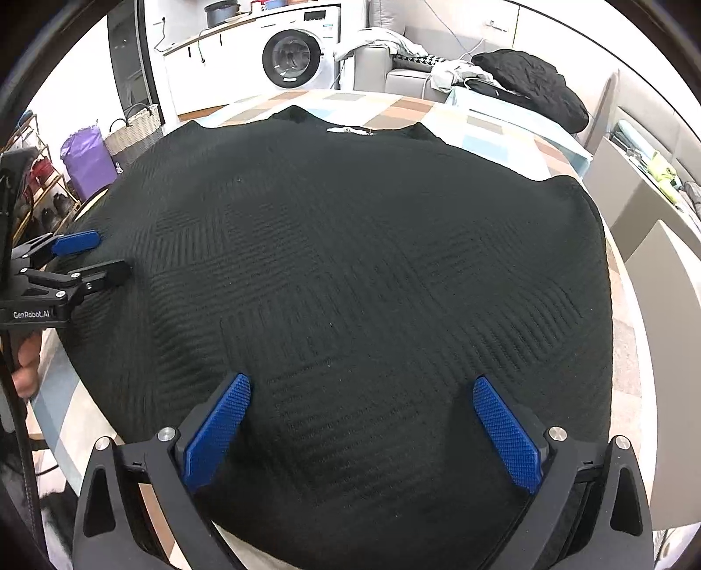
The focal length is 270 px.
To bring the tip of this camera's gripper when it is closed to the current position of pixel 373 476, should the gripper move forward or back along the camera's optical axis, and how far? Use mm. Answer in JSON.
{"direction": "back", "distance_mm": 36}

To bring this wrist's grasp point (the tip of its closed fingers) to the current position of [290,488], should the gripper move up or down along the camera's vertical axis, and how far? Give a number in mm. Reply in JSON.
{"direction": "down", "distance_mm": 39}

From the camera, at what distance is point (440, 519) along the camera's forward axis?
0.270 ft

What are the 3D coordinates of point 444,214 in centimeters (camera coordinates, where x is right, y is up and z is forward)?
(5.8, 6.3, 17.6)

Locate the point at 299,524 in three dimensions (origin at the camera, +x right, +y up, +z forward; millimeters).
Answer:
(-25, -89, 80)

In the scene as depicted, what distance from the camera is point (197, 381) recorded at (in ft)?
0.36

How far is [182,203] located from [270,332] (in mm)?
161

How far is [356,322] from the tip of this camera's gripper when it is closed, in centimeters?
2.8

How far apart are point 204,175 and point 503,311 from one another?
10.88 inches

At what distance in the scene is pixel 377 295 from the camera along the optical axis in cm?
14.1

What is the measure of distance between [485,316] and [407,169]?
0.478 ft

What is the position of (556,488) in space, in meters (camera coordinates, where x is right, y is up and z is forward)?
(0.049, -0.047, 0.043)

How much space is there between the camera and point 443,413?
4.25 inches

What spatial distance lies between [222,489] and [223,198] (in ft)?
0.66

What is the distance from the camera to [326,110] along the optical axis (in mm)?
352

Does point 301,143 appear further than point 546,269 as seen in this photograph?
Yes

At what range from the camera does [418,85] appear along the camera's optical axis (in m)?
1.27

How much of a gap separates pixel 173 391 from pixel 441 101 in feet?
6.07

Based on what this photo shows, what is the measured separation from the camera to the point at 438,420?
0.349 feet

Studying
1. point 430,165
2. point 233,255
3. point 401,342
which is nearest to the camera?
point 401,342

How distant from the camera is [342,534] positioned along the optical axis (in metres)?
0.08

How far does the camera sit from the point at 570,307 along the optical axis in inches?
5.22

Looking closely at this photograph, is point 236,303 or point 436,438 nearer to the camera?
point 436,438

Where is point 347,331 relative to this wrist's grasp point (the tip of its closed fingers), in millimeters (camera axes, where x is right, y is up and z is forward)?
(-8, 23, 0)

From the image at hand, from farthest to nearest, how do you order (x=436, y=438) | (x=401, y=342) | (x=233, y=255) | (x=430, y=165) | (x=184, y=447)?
(x=430, y=165), (x=233, y=255), (x=401, y=342), (x=436, y=438), (x=184, y=447)

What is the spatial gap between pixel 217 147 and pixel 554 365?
14.58 inches

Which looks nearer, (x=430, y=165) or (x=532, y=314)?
(x=532, y=314)
